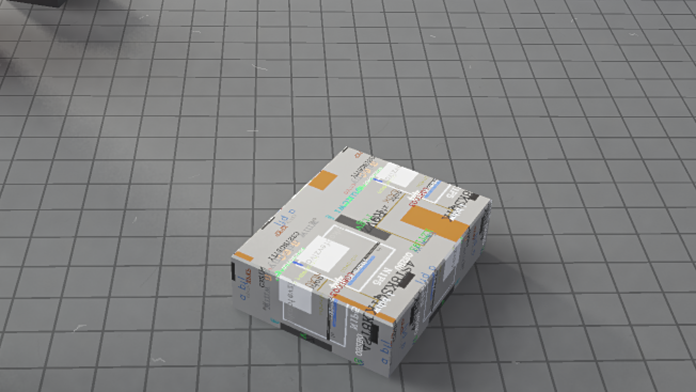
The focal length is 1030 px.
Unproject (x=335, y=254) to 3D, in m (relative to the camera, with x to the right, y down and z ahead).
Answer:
(-0.005, 0.022, 0.388)

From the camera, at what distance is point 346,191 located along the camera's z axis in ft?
1.376

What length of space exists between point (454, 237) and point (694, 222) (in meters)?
0.126

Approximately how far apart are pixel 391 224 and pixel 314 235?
3.1 cm

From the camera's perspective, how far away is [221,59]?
55.3 cm

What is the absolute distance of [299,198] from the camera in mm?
415

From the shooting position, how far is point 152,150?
484mm

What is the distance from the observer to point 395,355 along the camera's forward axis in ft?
1.226

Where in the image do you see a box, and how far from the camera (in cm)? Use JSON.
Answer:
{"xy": [361, 259], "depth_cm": 38.7}

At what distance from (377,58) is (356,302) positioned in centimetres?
22.3

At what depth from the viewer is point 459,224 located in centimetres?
40.5

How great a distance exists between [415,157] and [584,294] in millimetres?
111

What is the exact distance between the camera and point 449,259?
15.51 inches

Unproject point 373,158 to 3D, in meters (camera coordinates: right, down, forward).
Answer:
(0.011, -0.016, 0.438)

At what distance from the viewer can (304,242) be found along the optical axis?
15.46 inches
